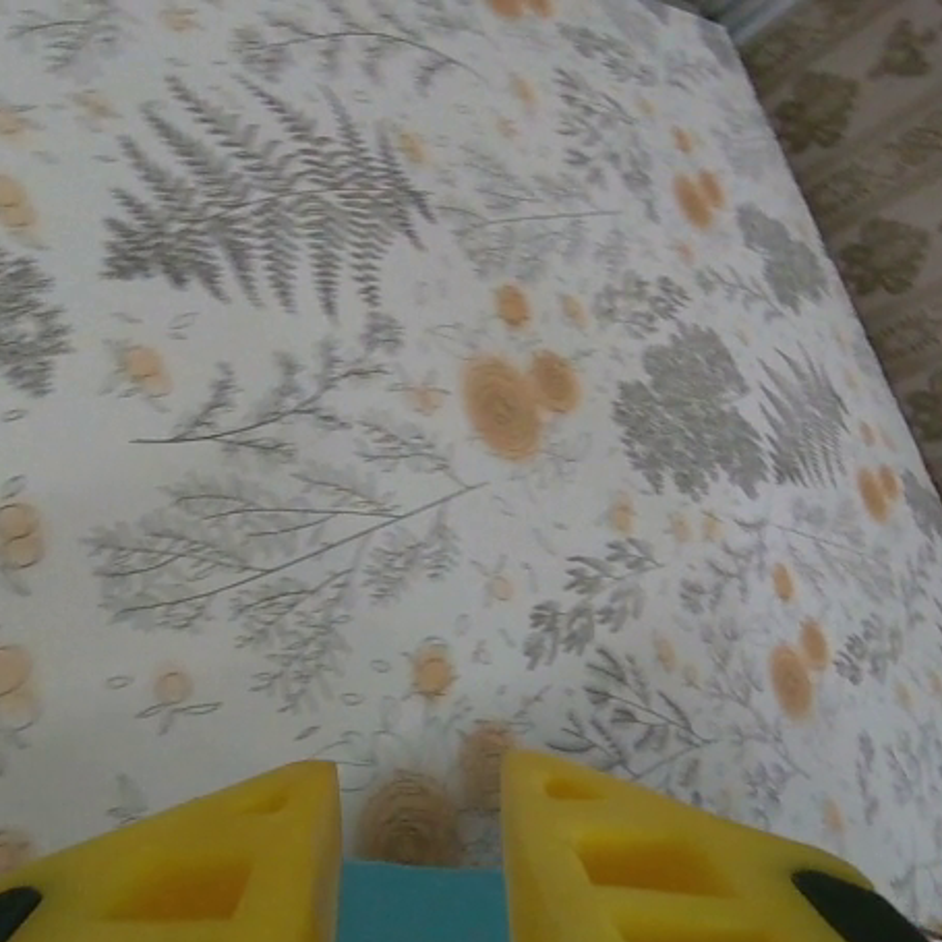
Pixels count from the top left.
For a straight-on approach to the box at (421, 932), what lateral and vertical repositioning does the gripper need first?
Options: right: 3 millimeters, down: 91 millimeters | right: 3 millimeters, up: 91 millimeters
right: 3 millimeters, down: 91 millimeters

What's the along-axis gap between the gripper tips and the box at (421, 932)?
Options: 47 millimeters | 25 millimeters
47 millimeters

